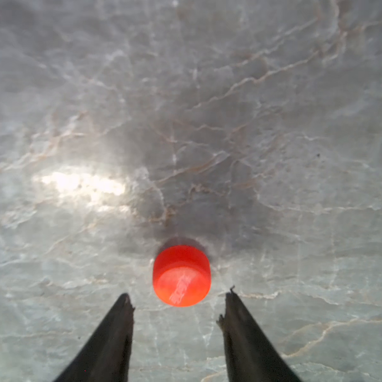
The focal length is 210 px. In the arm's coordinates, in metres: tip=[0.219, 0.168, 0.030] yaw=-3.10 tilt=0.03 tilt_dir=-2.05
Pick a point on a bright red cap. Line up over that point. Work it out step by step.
Bright red cap: pixel (181, 276)
Where the gripper would land: (178, 291)
Offset right in the picture: about 0.002 m
Offset up in the picture: about 0.009 m
Picture right, in the arm's axes = (cos(yaw), sin(yaw)) = (cos(-3.10), sin(-3.10)) = (-0.999, -0.042)
Picture up, in the arm's axes = (-sin(yaw), cos(yaw)) = (0.042, -0.999)
Move = offset right * picture right + offset up * picture up = 0.002 * (-0.999, -0.042) + 0.009 * (0.042, -0.999) = (-0.002, -0.009) m
New position = tip + move = (0.219, 0.168) + (-0.002, -0.009) = (0.217, 0.159) m
Distance to move = sqrt((-0.002)^2 + (-0.009)^2) = 0.009 m
Lined up already (within 0.02 m)? 0.009 < 0.02, so yes
